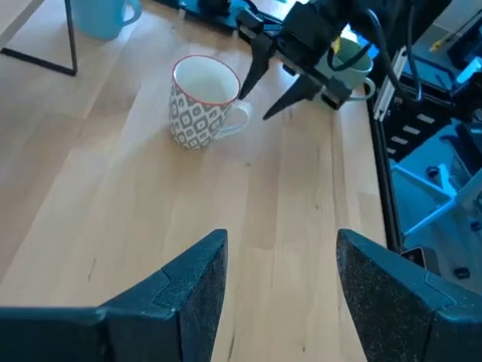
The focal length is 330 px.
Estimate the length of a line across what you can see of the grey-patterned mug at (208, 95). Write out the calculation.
Real size ~ 9.9 cm
Endpoints: (169, 112), (239, 83)
Size in the image = sqrt((239 - 169)**2 + (112 - 83)**2) = 76 px
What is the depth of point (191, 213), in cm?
42.0
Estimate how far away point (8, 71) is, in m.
0.431
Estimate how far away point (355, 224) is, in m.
0.509
